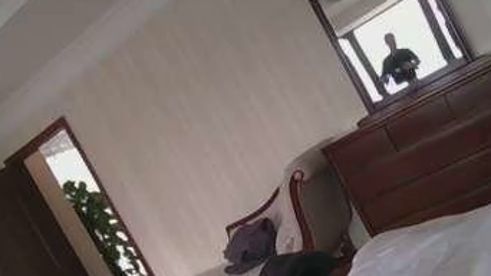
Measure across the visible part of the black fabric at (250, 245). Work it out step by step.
Physical size ≈ 37.1 cm
Edges: (226, 257), (275, 233)
Size in pixels = √((275 − 226)² + (257 − 233)²) = 55 px
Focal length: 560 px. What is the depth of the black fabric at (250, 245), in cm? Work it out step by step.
Depth = focal length × physical size / size in pixels = 560 × 37.1 / 55 = 377.7 cm
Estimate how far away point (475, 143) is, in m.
2.951
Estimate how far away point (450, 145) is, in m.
3.007
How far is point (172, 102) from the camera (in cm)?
425.2
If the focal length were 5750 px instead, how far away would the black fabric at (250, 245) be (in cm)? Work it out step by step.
Depth = focal length × physical size / size in pixels = 5750 × 37.1 / 55 = 3878.6 cm
